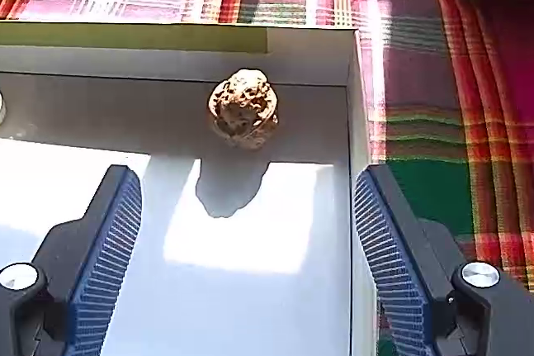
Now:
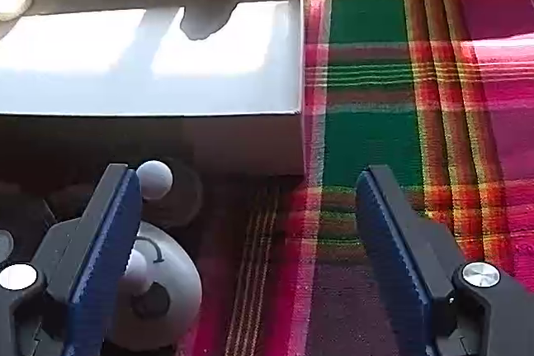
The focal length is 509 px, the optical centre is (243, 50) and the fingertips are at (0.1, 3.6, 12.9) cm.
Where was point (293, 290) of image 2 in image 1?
out of view
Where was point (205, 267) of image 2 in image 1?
out of view
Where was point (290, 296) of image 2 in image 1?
out of view
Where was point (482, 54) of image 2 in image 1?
out of view
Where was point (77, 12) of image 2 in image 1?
[61, 144]
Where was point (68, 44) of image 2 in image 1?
[51, 193]
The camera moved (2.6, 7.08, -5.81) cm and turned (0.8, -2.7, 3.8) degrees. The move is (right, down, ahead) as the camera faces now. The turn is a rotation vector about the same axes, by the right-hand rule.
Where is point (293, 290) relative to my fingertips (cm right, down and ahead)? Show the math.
In image 1: out of view, so can't triangulate
Depth ≈ 15.0 cm
Right of the camera ≈ 1.6 cm
Down from the camera ≈ 7.7 cm
Offset = (right, down, depth) − fingertips = (1.6, 7.7, 15.0) − (0.1, 3.6, 12.9) = (1.5, 4.1, 2.1) cm
Would closing now pinch that exact spot? no
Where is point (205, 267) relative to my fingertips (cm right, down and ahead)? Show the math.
In image 1: out of view, so can't triangulate
Depth ≈ 16.0 cm
Right of the camera ≈ -1.3 cm
Down from the camera ≈ 7.3 cm
Offset = (right, down, depth) − fingertips = (-1.3, 7.3, 16.0) − (0.1, 3.6, 12.9) = (-1.4, 3.7, 3.1) cm
Would closing now pinch that exact spot? no
